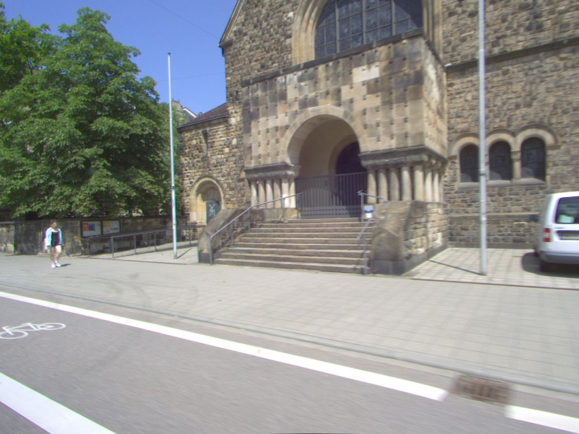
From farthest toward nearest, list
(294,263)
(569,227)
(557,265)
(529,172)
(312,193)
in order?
(312,193), (529,172), (294,263), (557,265), (569,227)

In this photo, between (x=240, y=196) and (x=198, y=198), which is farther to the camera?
(x=198, y=198)

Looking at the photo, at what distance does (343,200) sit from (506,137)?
6.68 metres

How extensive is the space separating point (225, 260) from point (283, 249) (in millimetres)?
2000

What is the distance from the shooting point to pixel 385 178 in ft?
37.9

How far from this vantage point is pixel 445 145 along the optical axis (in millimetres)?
13257

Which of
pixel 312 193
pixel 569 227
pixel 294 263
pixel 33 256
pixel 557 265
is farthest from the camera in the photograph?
pixel 33 256

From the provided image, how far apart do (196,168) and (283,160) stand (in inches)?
385

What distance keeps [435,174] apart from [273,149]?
6.16 metres

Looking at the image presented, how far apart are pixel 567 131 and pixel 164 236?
64.3 feet

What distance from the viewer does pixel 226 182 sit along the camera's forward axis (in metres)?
20.5

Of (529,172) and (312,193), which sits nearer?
(529,172)

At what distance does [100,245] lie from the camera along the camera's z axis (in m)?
18.2

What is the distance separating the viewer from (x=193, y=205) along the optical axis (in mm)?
22158

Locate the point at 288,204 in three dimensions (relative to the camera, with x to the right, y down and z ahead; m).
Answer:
(-0.01, -0.46, 13.86)

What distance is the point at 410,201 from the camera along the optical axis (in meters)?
11.1

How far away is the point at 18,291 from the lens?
30.3ft

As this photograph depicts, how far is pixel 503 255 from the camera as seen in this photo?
36.3 feet

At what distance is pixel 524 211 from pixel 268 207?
940 cm

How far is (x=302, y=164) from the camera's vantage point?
54.6 ft

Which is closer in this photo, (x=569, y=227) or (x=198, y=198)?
(x=569, y=227)

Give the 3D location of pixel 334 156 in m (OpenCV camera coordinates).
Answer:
(2.03, -2.60, 15.83)

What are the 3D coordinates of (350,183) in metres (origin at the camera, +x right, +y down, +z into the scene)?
(2.69, -1.41, 15.57)
